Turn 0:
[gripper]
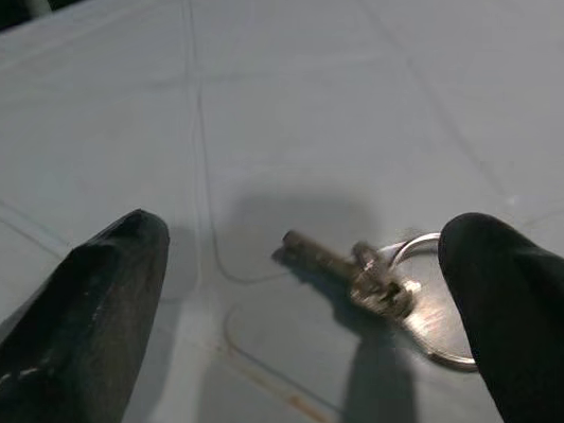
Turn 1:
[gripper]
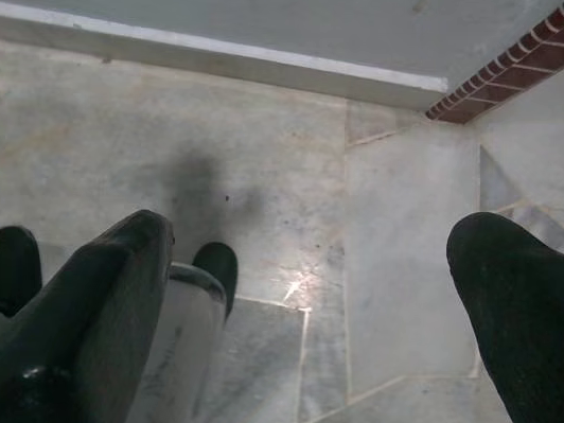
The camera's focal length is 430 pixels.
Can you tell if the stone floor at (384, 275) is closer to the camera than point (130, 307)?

no

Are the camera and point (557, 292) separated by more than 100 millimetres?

no

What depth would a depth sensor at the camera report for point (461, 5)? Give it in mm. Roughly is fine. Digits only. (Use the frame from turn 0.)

309

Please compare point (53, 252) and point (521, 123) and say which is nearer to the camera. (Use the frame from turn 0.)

point (53, 252)

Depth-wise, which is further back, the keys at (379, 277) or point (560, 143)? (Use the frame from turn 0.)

point (560, 143)

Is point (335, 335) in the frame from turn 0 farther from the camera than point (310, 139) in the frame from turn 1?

no

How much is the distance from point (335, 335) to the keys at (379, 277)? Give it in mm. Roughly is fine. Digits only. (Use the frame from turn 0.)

23

